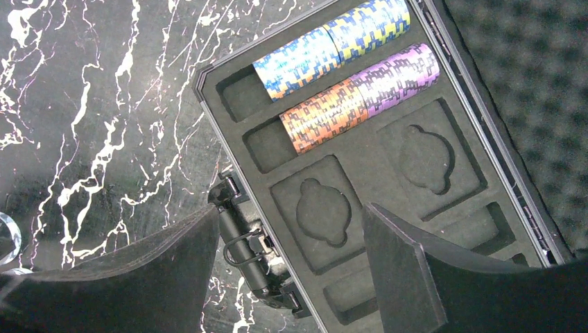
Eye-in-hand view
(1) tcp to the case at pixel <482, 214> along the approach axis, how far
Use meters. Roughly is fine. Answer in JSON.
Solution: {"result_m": 0.06}
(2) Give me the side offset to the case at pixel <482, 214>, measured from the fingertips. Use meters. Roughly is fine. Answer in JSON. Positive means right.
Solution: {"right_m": 0.18}
